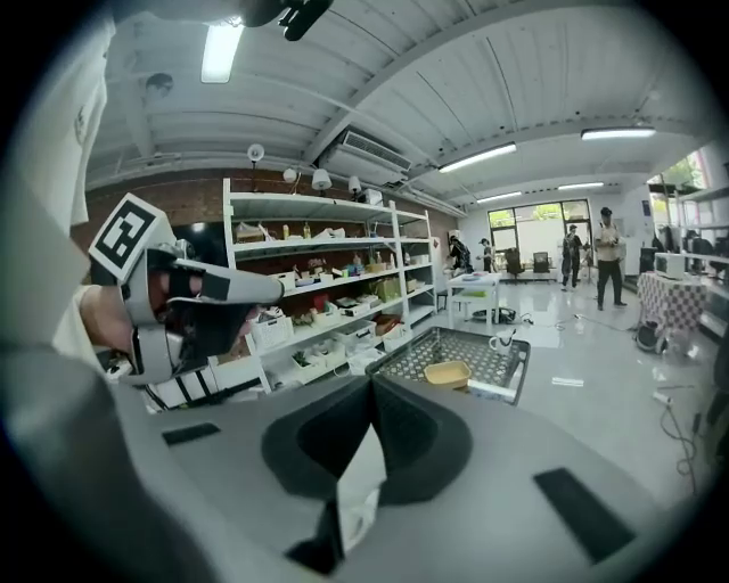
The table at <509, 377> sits 0.5 m from the camera.
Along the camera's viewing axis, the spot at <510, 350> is 0.7 m out.
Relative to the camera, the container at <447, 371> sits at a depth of 0.6 m.
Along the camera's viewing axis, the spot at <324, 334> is 2.0 m out.
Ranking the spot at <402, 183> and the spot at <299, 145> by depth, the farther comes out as the spot at <402, 183>.
